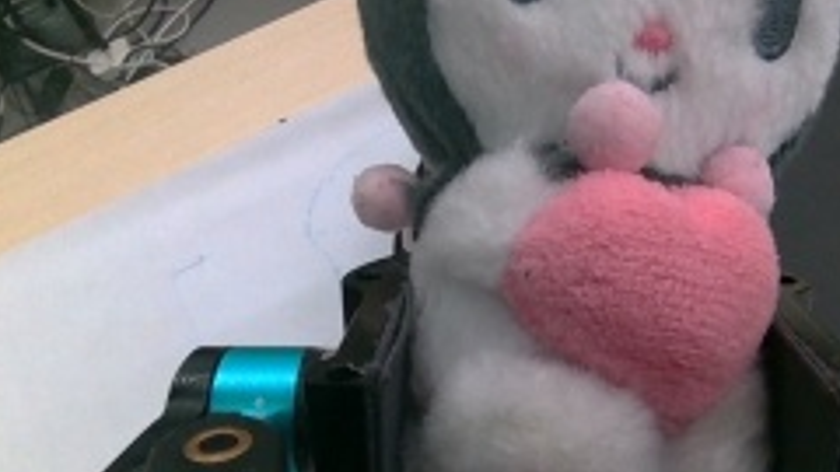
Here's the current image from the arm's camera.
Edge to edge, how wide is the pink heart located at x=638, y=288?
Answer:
2 centimeters
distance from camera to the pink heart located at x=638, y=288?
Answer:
6 centimeters
